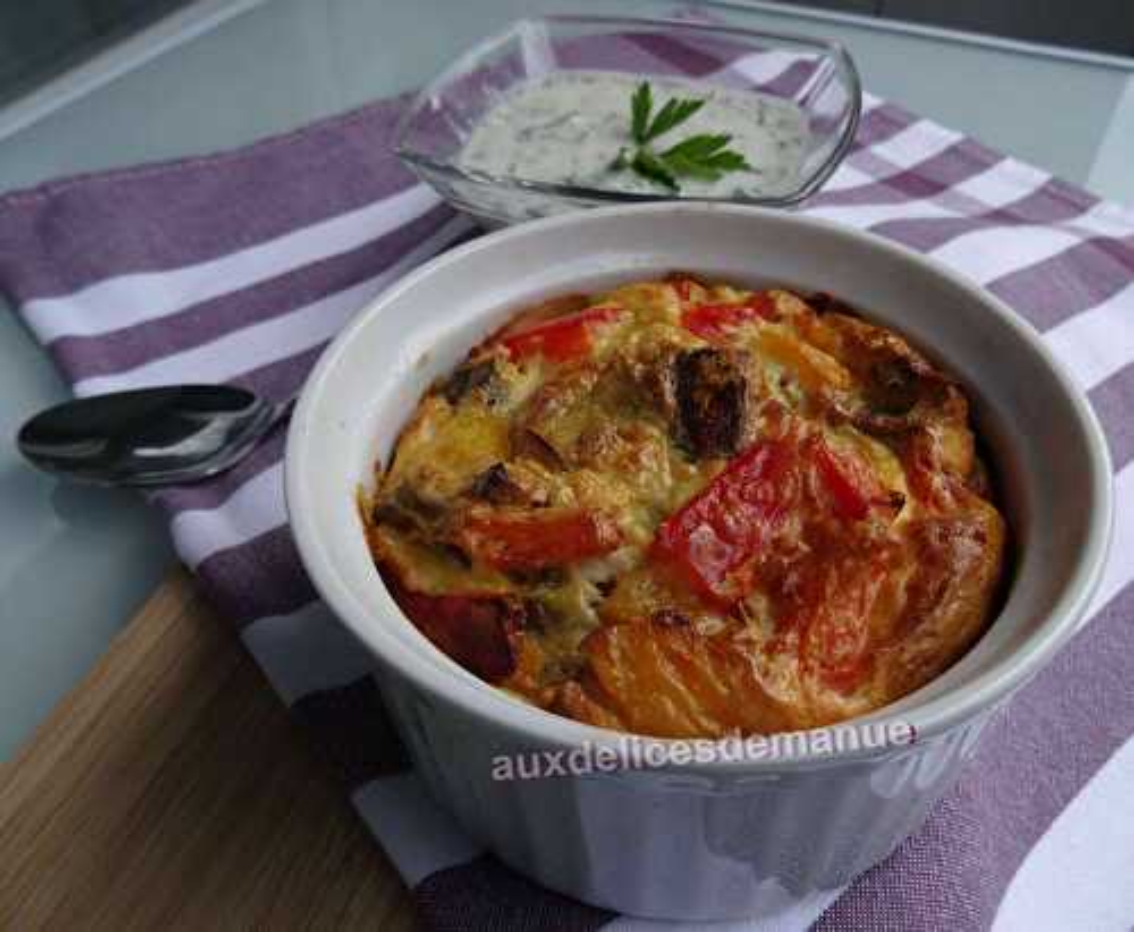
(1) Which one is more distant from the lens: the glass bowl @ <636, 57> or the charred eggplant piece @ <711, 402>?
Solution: glass bowl
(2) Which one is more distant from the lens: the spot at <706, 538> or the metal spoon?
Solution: metal spoon
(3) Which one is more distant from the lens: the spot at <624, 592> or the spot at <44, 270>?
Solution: spot at <44, 270>
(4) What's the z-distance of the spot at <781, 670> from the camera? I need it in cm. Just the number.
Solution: 19.8
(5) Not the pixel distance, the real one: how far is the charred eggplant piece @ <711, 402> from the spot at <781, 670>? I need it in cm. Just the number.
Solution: 4.2
